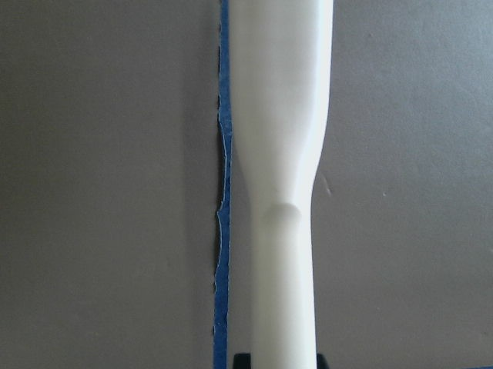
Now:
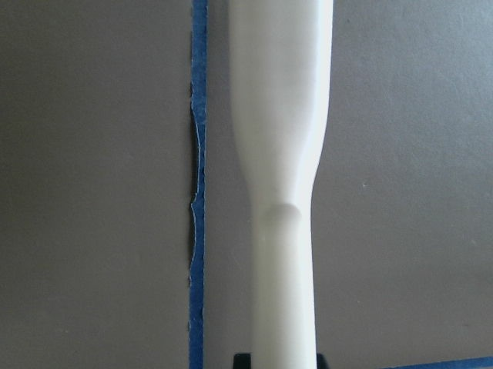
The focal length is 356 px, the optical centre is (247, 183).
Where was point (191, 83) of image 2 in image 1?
[218, 96]
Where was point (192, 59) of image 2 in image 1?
[219, 73]
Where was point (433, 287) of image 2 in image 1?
[451, 294]
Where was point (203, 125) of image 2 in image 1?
[230, 136]
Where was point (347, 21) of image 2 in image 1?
[369, 35]
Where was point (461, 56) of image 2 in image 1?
[480, 69]
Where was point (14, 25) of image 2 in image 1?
[52, 42]
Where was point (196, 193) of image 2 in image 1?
[222, 201]
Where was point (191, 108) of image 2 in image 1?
[218, 120]
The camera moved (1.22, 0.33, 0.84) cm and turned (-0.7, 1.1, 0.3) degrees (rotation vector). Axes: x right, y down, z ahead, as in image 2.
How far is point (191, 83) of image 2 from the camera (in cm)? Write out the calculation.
Same point in image 1: (218, 96)
Lens distortion: small
Without the rotation = (218, 96) rotated by (0.7, -1.1, -0.3) degrees = (211, 91)
Parallax in x = 211 − 191 = 20 px
Pixels from centre = 211 − 247 = -36 px
Depth = (focal length × move right − pixels from centre × move ahead) / parallax = (356 × 1.22 − (-36) × 0.84) / 20 = (434.32 − (-30.24)) / 20 = 464.56 / 20 = 23.2 cm
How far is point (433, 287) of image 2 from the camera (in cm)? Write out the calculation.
Same point in image 1: (451, 294)
Lens distortion: small
Without the rotation = (451, 294) rotated by (0.7, -1.1, -0.3) degrees = (442, 287)
Parallax in x = 442 − 433 = 9 px, too small to triangulate
Depth ≈ 28.6 cm
